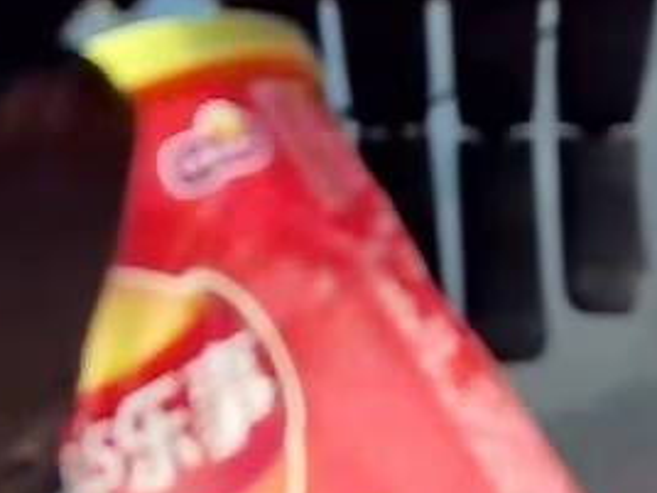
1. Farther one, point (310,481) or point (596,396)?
point (596,396)
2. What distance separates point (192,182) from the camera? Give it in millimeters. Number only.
83
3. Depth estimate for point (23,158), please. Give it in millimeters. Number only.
65
